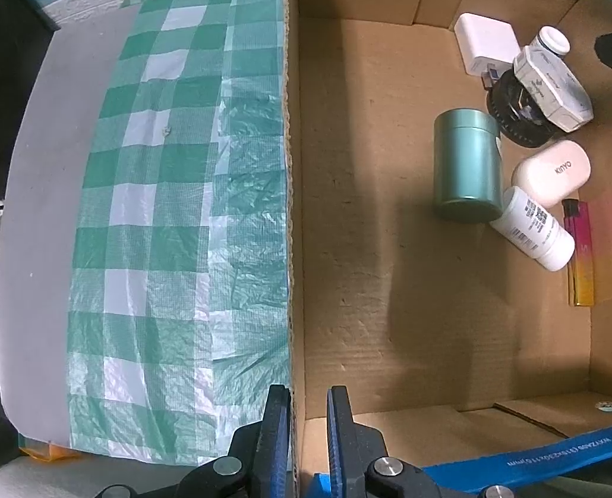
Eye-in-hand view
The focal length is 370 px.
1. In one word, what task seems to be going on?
Sorting
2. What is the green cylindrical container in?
The green container is in a cardboard box.
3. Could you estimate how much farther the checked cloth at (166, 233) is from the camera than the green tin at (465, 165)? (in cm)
It's 3.6 cm farther away.
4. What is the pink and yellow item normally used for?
Lighting flames
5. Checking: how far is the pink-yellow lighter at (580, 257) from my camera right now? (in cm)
Roughly 21.1 cm.
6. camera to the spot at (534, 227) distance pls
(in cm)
The depth is 19.2 cm.
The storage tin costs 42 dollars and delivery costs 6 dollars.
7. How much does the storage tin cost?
The storage tin costs 42 dollars.
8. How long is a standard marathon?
A standard marathon is about 42.2 kilometres long.
